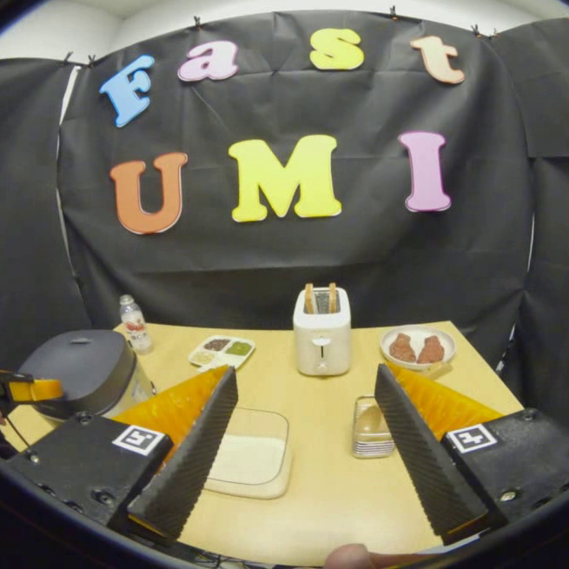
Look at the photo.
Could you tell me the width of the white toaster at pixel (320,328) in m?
0.120

